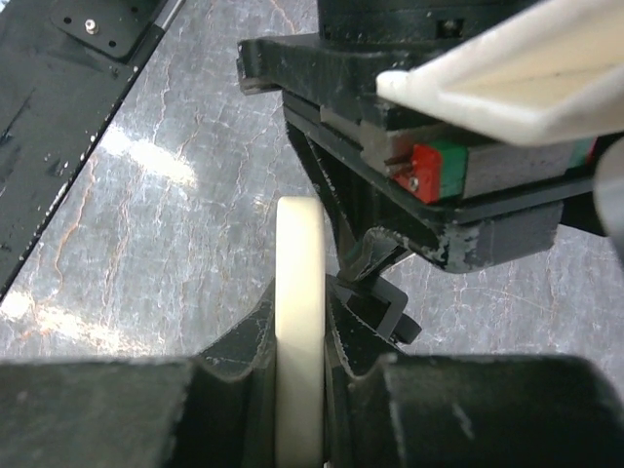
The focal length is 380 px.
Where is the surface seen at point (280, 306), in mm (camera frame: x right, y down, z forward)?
(-7, 17, 90)

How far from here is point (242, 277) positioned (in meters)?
0.346

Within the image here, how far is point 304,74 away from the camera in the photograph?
0.082 metres

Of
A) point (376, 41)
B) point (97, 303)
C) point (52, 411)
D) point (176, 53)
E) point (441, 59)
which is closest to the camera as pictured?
point (52, 411)

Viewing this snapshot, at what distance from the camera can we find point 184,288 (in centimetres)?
33.4

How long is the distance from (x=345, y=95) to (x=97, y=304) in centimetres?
32.1

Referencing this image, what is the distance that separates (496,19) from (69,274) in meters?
0.347

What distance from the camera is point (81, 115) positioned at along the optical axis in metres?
0.330

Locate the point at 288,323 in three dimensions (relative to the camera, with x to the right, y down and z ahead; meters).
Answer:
(-0.005, 0.021, 0.089)

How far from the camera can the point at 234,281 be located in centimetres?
34.4

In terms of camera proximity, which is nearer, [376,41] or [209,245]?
[376,41]

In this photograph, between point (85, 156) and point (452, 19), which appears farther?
point (85, 156)

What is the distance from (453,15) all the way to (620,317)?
0.521 meters

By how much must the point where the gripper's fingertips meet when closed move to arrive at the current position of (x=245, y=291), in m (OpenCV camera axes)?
(-0.057, 0.030, 0.197)

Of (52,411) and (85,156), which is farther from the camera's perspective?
(85,156)

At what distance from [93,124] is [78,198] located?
0.067m

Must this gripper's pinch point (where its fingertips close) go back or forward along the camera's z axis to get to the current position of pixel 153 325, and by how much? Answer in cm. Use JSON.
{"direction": "forward", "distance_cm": 17.5}

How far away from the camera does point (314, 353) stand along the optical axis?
0.088 m

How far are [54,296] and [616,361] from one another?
581 mm

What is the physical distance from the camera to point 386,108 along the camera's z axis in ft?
0.187

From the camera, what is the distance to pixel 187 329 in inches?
13.00

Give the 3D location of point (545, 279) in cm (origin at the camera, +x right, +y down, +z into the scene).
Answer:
(26.3, 5.0, 42.3)

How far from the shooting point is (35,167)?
31.7 cm

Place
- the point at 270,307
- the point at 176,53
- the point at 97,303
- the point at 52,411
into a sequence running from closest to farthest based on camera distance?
the point at 52,411
the point at 270,307
the point at 97,303
the point at 176,53

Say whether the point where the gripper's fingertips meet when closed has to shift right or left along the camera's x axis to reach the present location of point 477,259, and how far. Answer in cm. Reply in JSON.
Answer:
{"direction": "right", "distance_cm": 2.9}

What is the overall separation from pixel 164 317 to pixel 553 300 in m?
0.408

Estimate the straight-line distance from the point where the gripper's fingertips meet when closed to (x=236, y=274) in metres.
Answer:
0.208
